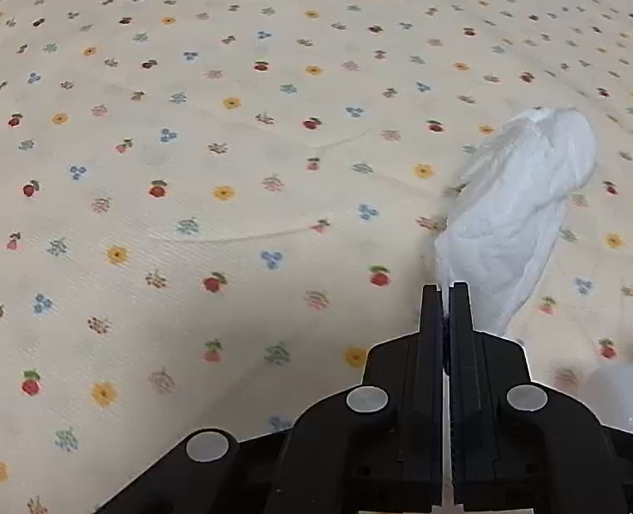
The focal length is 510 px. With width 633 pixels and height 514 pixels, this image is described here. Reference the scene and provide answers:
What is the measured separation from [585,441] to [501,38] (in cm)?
27.3

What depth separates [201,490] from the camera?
0.07 metres

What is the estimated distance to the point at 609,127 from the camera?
23.8cm

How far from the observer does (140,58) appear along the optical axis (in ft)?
0.77

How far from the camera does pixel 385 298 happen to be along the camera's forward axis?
17.5 centimetres

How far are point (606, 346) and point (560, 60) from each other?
196 mm

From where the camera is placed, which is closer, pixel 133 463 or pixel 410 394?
pixel 410 394

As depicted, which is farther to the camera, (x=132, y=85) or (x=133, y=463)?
(x=132, y=85)

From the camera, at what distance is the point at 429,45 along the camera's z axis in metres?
0.26

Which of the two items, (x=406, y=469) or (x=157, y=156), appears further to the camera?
(x=157, y=156)

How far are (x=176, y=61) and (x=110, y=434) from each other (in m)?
0.17

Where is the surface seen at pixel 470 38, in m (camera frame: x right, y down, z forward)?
(0.087, -0.127, 0.267)

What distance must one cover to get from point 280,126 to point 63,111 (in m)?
0.10

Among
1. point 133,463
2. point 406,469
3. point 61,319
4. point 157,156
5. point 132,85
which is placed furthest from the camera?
point 132,85

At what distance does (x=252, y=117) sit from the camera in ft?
0.71

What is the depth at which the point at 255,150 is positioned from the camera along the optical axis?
0.21 metres

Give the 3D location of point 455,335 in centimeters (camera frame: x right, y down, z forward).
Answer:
(2.8, 1.7, 10.1)

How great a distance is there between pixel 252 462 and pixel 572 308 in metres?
0.14

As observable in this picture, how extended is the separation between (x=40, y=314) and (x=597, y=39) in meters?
0.37

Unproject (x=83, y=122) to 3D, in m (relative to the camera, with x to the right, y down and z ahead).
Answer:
(-0.107, -0.054, 0.207)

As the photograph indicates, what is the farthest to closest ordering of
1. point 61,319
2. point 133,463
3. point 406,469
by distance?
point 61,319
point 133,463
point 406,469

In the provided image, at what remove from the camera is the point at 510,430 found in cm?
7.6

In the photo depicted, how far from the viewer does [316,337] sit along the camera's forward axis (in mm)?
166
